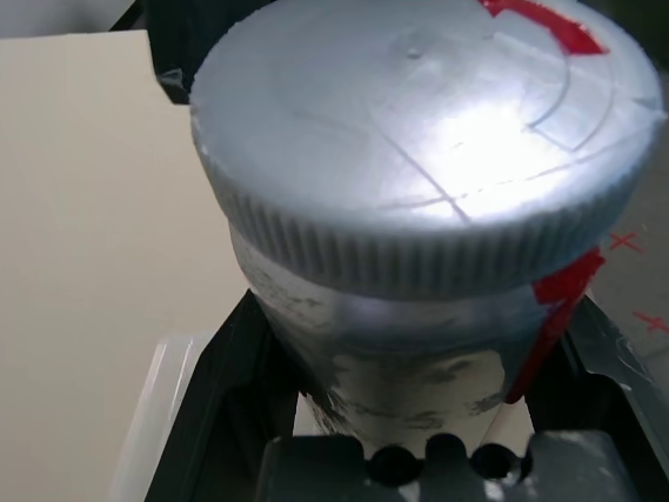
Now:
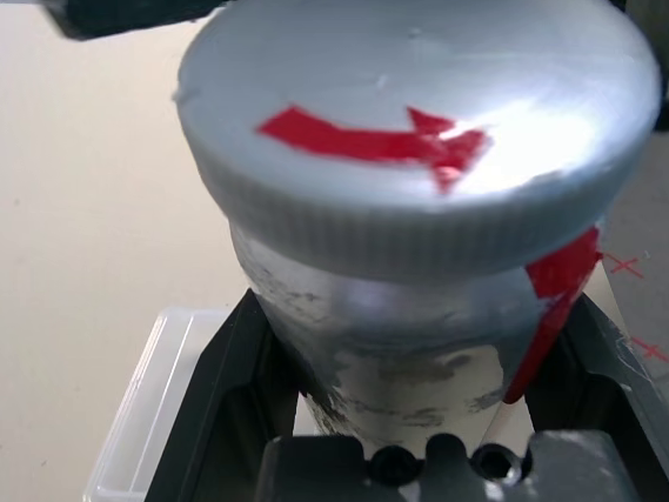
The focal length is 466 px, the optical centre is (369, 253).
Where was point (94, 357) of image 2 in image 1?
[103, 383]
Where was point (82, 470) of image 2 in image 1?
[100, 491]
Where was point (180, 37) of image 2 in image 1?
hidden
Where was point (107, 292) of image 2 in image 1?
[110, 318]
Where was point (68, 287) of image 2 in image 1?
[73, 317]
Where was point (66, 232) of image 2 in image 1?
[66, 263]
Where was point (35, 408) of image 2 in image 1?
[51, 436]
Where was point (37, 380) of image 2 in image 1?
[50, 409]
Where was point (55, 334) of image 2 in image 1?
[64, 363]
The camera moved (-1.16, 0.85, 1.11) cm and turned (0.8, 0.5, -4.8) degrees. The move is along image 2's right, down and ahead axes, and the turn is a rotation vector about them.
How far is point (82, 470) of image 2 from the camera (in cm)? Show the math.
Same point in image 1: (100, 491)
Lens distortion: small
With the camera's turn undone = (100, 491) rotated by (-0.8, -0.5, 4.8) degrees = (73, 477)
Disparity in x = 73 - 82 = -9 px, too small to triangulate
Depth by eye ≈ 22.3 cm
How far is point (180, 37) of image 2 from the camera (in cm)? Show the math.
Same point in image 1: hidden, so can't triangulate
Depth by eye ≈ 58.8 cm
